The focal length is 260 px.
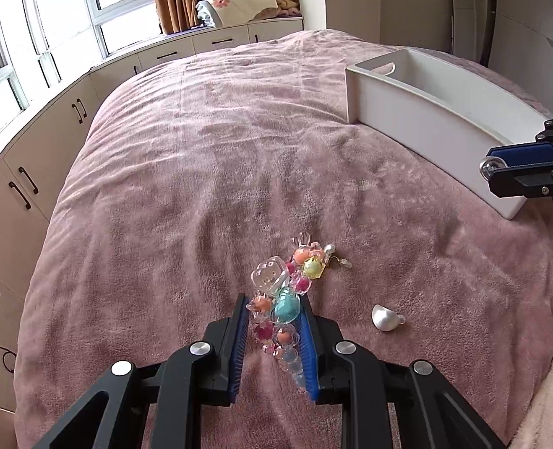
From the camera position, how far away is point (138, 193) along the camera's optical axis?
282mm

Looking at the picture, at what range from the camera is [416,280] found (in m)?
0.204

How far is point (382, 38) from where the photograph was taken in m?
1.285

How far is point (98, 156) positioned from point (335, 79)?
18.82 inches

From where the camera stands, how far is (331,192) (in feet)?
0.889

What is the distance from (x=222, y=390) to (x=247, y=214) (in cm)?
20.3

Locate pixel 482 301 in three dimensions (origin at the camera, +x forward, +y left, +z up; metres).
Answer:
(0.179, -0.198, -0.070)

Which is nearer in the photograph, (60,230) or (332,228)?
(332,228)

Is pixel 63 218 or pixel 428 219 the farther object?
pixel 63 218

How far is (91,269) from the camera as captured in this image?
0.216 meters

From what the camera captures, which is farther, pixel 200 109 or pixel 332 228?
pixel 200 109

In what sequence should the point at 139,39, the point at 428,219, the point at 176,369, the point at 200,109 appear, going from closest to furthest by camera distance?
the point at 176,369
the point at 428,219
the point at 200,109
the point at 139,39

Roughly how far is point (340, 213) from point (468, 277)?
0.150m

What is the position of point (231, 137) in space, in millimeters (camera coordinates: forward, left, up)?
(343, 62, 122)

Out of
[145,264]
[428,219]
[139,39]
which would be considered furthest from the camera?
[139,39]

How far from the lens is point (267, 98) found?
417mm

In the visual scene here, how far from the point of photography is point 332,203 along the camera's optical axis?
26.1cm

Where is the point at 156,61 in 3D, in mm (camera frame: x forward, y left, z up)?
(1263, 743, 1047)

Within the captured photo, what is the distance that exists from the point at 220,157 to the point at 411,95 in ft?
0.833

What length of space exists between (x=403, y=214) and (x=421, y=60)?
316mm

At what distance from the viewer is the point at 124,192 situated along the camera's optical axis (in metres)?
0.285

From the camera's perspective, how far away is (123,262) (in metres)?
0.222

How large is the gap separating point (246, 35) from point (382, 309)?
1.736 meters
